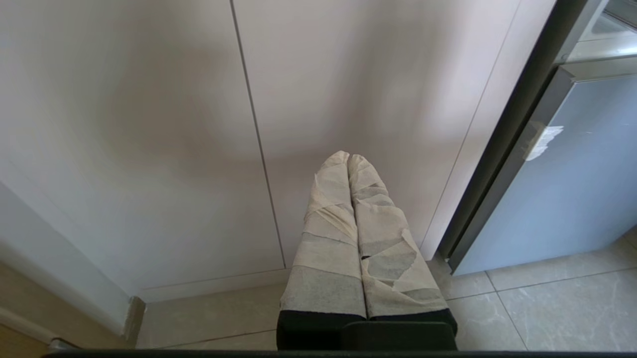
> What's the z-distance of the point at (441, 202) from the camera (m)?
0.913 m.
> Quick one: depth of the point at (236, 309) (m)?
Somewhere near 1.062 m.
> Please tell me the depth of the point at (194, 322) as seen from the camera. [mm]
It's 1033 mm away.
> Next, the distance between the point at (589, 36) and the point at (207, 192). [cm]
That's roughly 79.3 cm.
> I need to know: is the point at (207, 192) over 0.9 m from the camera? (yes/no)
No.
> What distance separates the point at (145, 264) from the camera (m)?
Its depth is about 0.882 m.
